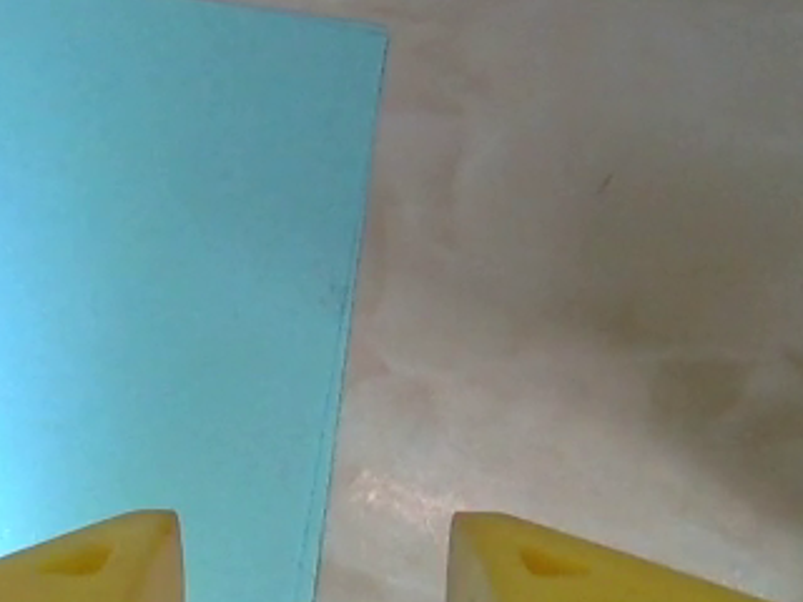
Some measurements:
the paper at 91,201 separation from fingertips: 3 inches
